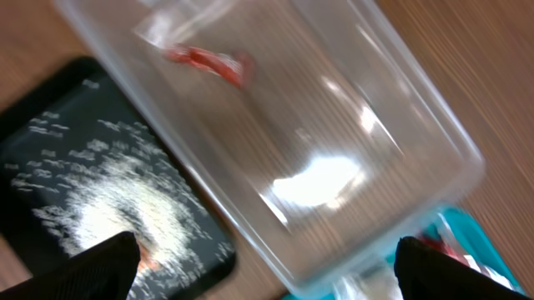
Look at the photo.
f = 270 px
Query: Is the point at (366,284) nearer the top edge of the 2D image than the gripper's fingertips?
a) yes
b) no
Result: b)
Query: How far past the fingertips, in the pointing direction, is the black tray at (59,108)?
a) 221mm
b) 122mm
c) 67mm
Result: a)
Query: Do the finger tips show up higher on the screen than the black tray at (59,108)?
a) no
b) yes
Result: a)
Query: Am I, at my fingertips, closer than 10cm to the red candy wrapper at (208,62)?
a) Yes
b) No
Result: b)
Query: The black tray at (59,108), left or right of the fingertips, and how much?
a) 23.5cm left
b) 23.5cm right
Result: a)
